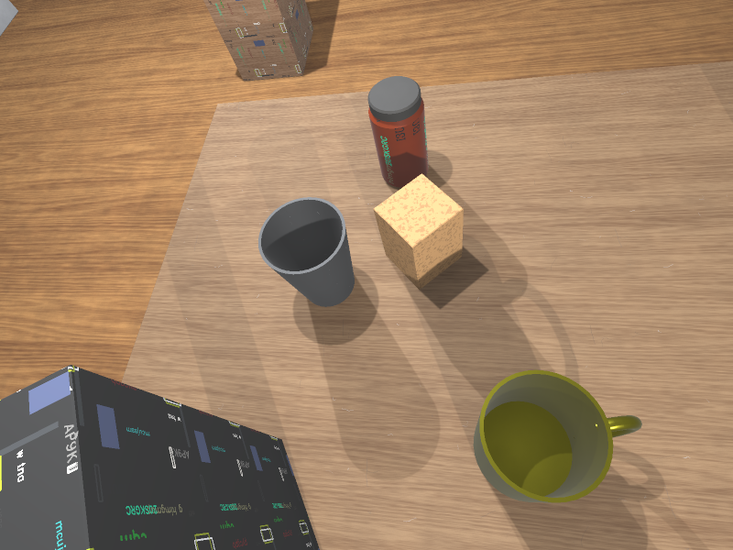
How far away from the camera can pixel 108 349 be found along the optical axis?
1.30m

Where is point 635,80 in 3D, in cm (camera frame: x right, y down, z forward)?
(35.8, -25.9, 57.4)

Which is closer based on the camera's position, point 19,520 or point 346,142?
point 19,520

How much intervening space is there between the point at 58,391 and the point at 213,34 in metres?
2.21

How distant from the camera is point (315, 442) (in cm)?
43.3

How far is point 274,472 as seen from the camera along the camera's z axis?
375mm

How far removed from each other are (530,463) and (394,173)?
1.138 ft

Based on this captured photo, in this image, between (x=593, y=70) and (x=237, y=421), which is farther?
(x=593, y=70)

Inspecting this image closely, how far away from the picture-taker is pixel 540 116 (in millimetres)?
574

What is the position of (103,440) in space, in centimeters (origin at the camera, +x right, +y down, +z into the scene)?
(-11.8, 7.4, 19.4)

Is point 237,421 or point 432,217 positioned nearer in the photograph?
point 432,217

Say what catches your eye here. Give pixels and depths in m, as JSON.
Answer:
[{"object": "jar", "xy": [399, 129], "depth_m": 0.467}, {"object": "box", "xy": [421, 230], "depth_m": 0.413}, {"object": "cup", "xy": [306, 247], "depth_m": 0.494}, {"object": "mug", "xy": [545, 438], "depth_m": 0.395}]

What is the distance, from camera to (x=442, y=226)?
41.5cm

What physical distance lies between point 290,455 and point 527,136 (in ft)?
1.57

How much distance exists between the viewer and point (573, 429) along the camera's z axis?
0.37 metres

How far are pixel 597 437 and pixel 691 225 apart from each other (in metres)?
0.29

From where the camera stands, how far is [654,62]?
144.0cm

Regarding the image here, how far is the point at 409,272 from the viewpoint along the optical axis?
478 mm
